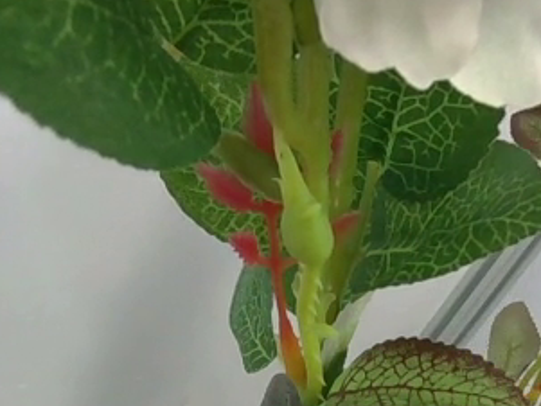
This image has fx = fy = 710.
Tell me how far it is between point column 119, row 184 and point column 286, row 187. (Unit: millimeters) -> 387 millimeters or so.
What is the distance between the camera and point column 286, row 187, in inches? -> Its depth is about 3.8 inches.
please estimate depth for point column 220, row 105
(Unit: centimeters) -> I'd estimate 9.9 centimeters.
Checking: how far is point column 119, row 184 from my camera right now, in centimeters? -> I'd estimate 47.1 centimeters.
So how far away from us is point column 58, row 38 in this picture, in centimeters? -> I'd say 6.8 centimeters.
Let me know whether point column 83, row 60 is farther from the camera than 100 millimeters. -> no
